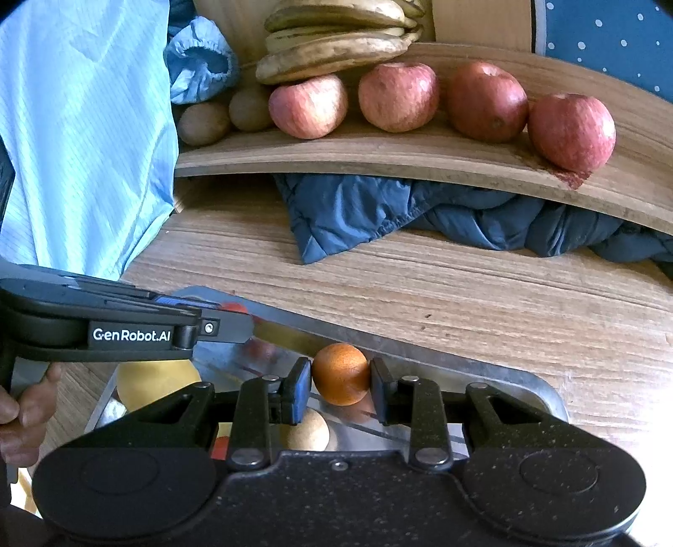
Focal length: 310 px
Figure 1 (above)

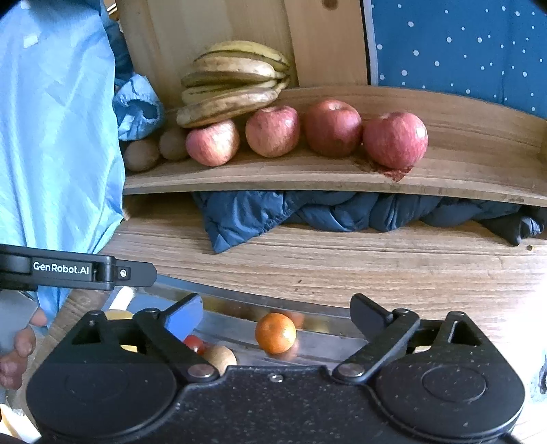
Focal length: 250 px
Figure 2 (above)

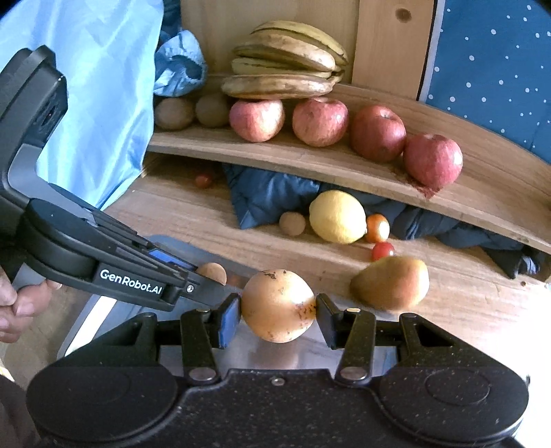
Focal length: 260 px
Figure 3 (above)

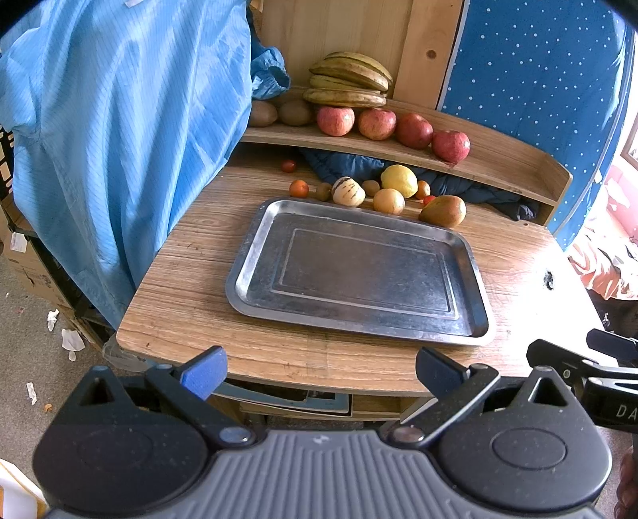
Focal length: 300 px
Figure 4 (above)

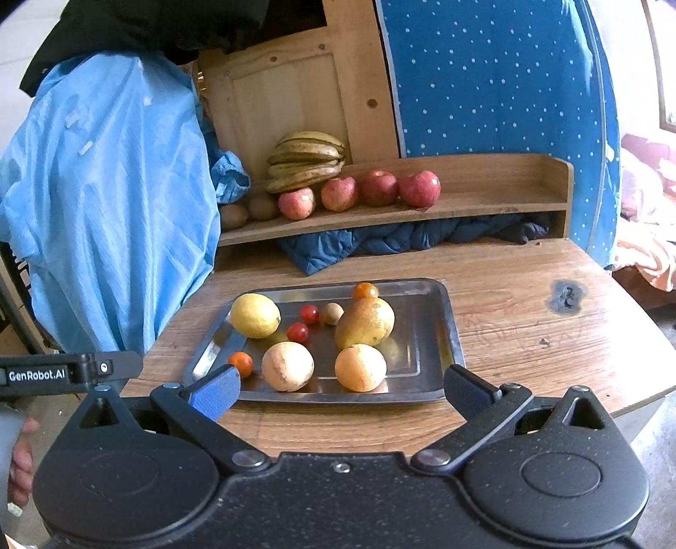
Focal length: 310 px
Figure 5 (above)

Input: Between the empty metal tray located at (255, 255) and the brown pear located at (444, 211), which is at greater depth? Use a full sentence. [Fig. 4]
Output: Of the empty metal tray located at (255, 255) and the brown pear located at (444, 211), the one with the larger depth is the brown pear.
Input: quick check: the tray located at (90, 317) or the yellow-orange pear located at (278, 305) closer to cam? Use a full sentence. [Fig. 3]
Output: Looking at the tray located at (90, 317) and the yellow-orange pear located at (278, 305), what sits nearer the lens is the yellow-orange pear.
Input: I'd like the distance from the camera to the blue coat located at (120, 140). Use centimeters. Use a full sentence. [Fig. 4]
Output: The blue coat located at (120, 140) lies at roughly 25.8cm from the camera.
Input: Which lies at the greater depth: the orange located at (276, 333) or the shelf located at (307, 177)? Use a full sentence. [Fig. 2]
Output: Comparing the shelf located at (307, 177) and the orange located at (276, 333), the more distant object is the shelf.
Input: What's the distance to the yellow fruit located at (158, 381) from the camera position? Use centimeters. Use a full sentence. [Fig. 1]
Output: The distance between the lens and the yellow fruit located at (158, 381) is 15.1cm.
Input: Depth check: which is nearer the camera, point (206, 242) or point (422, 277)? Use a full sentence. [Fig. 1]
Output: Of point (206, 242) and point (422, 277), the one in front from the camera's view is point (422, 277).
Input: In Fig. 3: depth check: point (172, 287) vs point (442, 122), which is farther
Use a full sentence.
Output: Checking point (172, 287) against point (442, 122), the farther from the camera turns out to be point (442, 122).
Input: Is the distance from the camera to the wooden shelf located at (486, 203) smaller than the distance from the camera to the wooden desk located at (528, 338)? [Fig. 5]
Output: No
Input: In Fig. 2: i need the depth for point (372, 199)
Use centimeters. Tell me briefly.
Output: The photo places point (372, 199) at a depth of 26.4cm.
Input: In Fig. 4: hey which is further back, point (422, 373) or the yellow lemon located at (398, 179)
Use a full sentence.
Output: Of point (422, 373) and the yellow lemon located at (398, 179), the camera is farther from the yellow lemon located at (398, 179).
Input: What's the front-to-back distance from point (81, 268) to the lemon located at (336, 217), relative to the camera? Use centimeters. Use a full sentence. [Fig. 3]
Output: The depth gap between point (81, 268) and the farther lemon located at (336, 217) is 16.3cm.
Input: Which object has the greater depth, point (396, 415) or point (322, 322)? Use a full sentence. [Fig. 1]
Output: Comparing point (396, 415) with point (322, 322), the object at greater depth is point (322, 322).
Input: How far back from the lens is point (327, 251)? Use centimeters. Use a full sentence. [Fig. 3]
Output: From the look of it, point (327, 251) is 27.9cm from the camera.
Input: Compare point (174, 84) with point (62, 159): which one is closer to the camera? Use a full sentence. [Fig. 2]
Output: Looking at point (174, 84) and point (62, 159), the camera sits closer to point (62, 159).
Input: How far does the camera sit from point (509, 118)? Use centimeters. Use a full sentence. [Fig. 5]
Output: Seen from the camera, point (509, 118) lies at a depth of 47.0cm.
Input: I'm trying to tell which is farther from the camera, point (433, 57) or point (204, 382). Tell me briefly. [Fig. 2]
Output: For point (433, 57) versus point (204, 382), the deeper object is point (433, 57).
